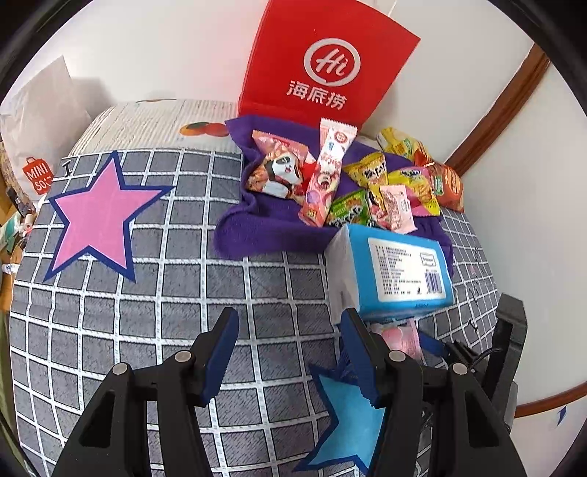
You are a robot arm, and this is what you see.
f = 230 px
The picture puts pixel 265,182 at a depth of 9.3 inches.
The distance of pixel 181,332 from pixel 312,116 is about 14.2 inches.
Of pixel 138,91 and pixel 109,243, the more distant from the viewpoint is pixel 138,91.
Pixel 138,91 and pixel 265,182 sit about 14.7 inches from each other.
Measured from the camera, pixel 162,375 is 2.4 inches away.
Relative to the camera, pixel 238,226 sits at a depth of 8.1 inches.
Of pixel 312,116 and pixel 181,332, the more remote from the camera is pixel 312,116.
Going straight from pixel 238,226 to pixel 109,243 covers 5.6 inches.
